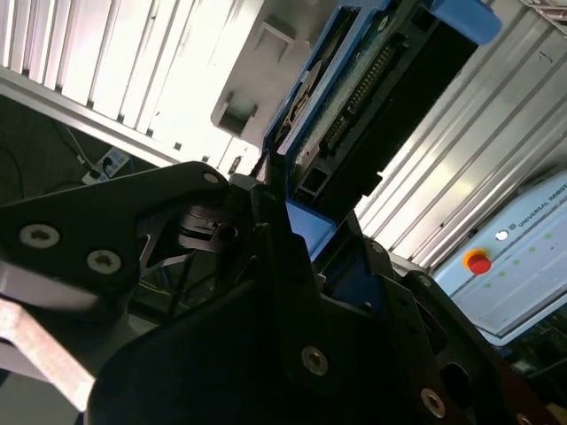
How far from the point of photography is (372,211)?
1.723 feet

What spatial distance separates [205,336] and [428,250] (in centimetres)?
55.4

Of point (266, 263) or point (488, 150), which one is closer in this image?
point (266, 263)

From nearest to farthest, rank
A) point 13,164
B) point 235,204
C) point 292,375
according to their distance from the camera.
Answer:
point 292,375 → point 235,204 → point 13,164

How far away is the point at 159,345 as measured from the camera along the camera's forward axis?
6.1 cm

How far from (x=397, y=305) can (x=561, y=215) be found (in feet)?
1.739

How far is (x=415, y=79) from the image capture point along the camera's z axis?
10.4 cm

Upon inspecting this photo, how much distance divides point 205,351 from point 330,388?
23 millimetres

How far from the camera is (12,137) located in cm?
134.5

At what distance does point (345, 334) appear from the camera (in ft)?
0.265

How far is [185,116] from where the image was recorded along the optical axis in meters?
0.455

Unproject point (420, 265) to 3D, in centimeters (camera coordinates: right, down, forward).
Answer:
(22.7, 8.9, 57.6)

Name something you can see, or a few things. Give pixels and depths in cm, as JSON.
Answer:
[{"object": "disk", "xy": [354, 115], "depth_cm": 11.4}]

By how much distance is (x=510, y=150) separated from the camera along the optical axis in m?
0.469

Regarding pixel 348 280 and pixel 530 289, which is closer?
pixel 348 280

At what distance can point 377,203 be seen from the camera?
0.517 meters

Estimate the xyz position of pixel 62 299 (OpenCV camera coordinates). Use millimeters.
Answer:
(-39, 16, 62)

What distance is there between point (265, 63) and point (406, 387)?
401mm
